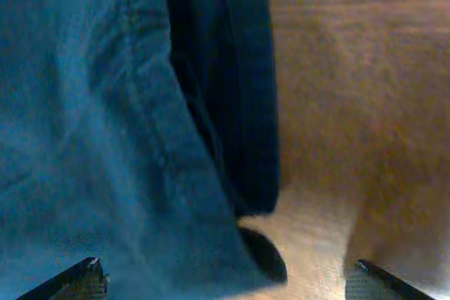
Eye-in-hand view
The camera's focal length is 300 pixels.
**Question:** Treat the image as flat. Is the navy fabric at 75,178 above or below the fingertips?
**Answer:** above

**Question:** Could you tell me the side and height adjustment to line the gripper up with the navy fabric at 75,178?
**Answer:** left 2.6 inches; up 0.5 inches

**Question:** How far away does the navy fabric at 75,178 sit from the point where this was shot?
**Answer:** 5.1 inches

